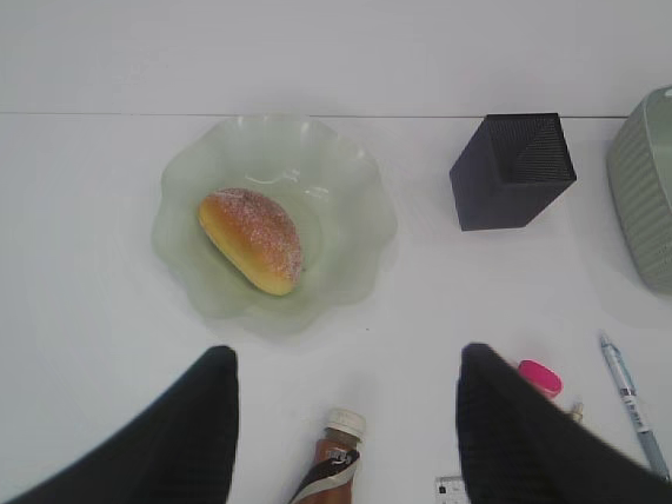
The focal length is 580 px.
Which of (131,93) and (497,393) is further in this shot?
(131,93)

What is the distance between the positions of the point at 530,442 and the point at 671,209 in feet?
1.752

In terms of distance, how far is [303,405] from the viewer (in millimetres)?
522

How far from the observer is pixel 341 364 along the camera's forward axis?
53.9 centimetres

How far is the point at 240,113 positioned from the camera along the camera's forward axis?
62.2cm

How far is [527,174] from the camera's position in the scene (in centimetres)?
57.8

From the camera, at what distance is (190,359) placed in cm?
52.4

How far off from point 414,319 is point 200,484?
480 mm

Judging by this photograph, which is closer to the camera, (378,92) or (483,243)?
(483,243)

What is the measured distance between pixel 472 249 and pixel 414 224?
0.211 feet

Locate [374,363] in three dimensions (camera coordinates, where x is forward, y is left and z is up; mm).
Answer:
(543, -36, -104)

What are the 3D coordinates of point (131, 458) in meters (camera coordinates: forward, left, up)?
(0.079, 0.027, -0.027)

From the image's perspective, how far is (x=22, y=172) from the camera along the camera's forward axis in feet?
1.863

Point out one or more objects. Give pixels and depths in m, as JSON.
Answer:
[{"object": "coffee", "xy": [330, 489], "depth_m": 0.456}]

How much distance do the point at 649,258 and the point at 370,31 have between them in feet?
1.299

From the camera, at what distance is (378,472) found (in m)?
0.509

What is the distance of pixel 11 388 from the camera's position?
19.59 inches

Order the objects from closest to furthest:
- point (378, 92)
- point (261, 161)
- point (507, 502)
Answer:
point (507, 502) → point (261, 161) → point (378, 92)
